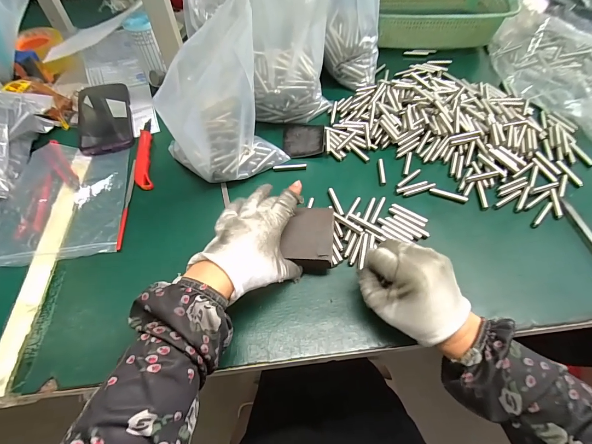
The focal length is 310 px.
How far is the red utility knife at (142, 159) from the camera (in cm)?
47.5
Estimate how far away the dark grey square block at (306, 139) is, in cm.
49.0
